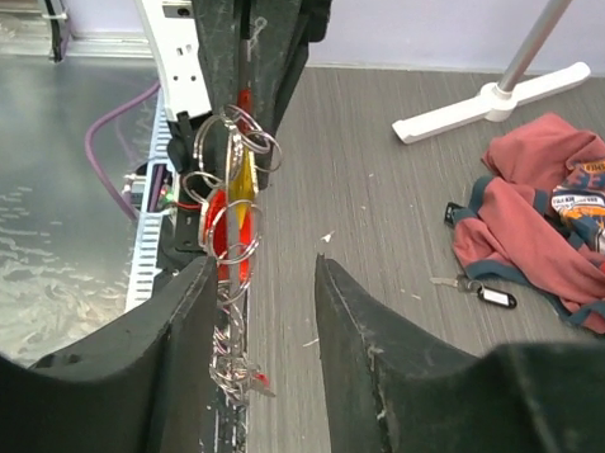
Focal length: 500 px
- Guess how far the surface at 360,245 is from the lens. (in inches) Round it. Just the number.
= 25
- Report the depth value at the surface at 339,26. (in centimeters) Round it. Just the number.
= 81
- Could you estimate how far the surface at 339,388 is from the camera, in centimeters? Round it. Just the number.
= 10
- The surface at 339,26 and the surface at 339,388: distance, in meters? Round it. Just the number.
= 0.80
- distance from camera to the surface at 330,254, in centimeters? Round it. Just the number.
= 62
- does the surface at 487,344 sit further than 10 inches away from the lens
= yes
